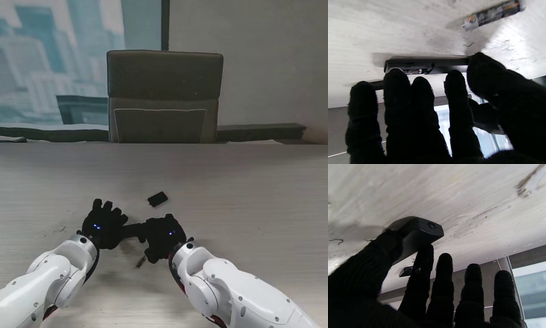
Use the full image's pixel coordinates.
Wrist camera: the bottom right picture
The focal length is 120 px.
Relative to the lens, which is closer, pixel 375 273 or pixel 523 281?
pixel 375 273

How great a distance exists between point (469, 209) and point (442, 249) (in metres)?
0.091

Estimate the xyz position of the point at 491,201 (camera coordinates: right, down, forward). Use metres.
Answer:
(0.044, -0.035, 0.102)

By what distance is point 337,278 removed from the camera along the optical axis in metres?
0.051

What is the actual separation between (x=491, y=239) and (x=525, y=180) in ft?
0.385

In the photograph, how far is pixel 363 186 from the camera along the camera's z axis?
61mm

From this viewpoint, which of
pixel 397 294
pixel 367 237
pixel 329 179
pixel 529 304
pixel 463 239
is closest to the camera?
pixel 329 179

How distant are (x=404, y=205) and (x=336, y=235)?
0.061 metres

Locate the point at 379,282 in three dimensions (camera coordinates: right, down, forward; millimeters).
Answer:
(-29, 18, 62)

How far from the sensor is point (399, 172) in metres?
0.060

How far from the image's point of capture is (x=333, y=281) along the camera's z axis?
0.051 meters

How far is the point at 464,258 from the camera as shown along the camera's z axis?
0.289 metres

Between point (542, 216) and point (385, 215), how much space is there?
0.182 metres

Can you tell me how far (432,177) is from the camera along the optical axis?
6.7 centimetres

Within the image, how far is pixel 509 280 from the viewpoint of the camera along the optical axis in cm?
12.5

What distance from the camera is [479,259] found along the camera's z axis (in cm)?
34.2
